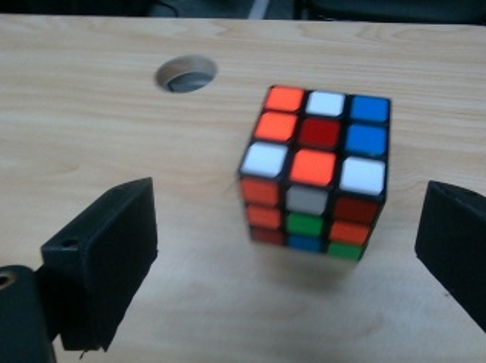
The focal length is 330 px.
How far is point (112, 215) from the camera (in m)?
0.074
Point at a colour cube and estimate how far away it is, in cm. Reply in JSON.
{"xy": [315, 173], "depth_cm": 12.7}
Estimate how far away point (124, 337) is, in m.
0.148
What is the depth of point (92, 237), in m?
0.066
